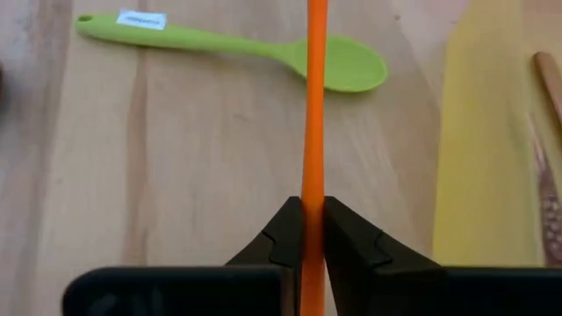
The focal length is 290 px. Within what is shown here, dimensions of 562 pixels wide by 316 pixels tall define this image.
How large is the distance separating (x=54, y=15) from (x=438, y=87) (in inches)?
10.53

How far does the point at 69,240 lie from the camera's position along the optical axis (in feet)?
0.441

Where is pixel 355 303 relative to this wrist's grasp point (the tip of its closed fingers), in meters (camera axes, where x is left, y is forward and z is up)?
(-0.007, -0.043, -0.016)

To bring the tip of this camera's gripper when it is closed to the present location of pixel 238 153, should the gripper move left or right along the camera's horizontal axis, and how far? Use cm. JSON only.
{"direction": "left", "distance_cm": 3.6}

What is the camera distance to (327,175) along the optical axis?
0.164 metres

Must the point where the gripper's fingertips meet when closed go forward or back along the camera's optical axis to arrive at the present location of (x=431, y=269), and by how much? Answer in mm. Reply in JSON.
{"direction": "back", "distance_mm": 71}

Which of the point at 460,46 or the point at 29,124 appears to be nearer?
the point at 29,124

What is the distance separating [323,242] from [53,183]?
0.465 ft

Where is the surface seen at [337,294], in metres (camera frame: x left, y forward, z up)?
(-0.016, 0.081, -0.039)

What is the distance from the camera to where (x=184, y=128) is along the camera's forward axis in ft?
0.542

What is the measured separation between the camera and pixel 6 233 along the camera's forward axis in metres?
0.132

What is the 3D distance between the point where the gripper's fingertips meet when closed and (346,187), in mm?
59

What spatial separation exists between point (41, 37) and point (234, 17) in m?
0.125

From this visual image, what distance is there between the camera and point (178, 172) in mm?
154

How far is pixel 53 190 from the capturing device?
0.143 m

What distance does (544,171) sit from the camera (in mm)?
180

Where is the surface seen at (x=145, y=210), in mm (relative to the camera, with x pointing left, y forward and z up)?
(70, 144, -26)

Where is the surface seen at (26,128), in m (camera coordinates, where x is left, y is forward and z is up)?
(0.141, 0.154, 0.017)

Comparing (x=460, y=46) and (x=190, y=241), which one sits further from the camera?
(x=460, y=46)

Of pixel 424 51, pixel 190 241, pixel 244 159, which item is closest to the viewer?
pixel 190 241

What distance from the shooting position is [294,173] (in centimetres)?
16.2

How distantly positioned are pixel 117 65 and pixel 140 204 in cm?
9.4

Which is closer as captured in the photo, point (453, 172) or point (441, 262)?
point (441, 262)

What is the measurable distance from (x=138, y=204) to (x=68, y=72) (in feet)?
0.325

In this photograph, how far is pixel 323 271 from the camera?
0.308 feet

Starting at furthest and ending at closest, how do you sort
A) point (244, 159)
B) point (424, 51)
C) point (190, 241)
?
point (424, 51) > point (244, 159) > point (190, 241)

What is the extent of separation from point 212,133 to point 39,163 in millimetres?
90
